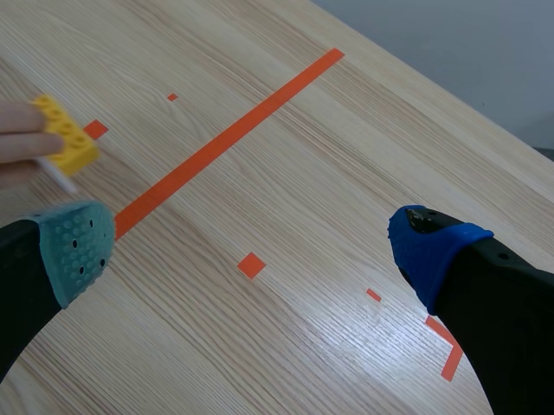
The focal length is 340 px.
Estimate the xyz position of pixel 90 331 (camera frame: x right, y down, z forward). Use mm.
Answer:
(-153, 100, 266)

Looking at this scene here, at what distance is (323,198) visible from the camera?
36.8 cm

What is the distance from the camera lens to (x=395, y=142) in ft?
1.406

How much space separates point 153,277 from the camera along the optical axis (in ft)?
0.968

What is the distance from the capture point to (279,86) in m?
0.433

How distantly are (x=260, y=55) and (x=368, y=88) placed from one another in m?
0.153

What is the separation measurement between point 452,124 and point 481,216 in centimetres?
14.2

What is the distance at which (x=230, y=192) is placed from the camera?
349 mm

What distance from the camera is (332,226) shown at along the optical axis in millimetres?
355

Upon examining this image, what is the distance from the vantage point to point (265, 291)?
0.309 m

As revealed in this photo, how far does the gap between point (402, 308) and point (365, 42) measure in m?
0.395

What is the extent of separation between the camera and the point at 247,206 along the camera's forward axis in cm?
34.5

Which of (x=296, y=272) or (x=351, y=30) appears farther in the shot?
(x=351, y=30)

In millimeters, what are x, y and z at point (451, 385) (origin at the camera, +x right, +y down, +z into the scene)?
(154, 164, 305)

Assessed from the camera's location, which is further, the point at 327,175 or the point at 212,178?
the point at 327,175

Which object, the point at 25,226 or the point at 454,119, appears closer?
the point at 25,226

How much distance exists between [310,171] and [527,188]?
0.974 feet
